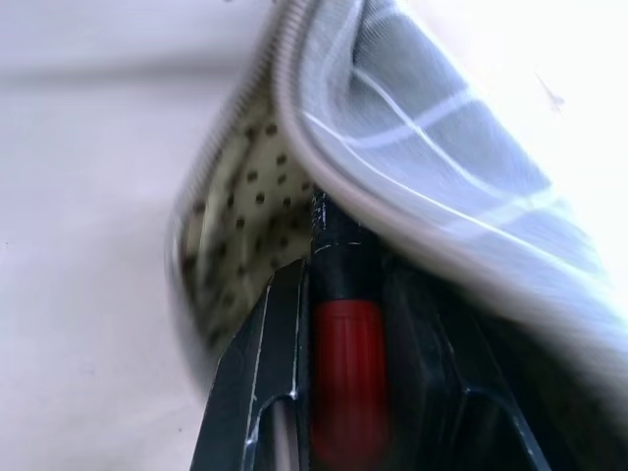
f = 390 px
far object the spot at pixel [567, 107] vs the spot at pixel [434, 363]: the spot at pixel [567, 107]
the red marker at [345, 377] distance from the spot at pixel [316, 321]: 1.2 centimetres
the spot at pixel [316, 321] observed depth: 7.8 centimetres
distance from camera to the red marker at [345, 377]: 7.1 centimetres
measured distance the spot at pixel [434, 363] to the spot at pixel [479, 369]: 0.7 centimetres
